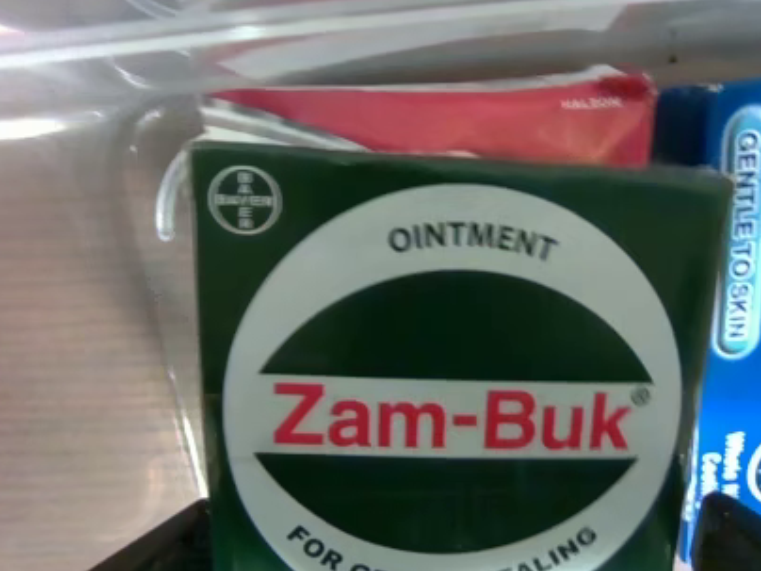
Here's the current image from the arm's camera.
**Rotate the picture 90 degrees clockwise: which edge, bottom or top, is the container @ column 25, row 76 now closer to?**
Top.

**To put the container @ column 25, row 76 at the image centre by sliding the object itself, should it move right or left?**
Right.

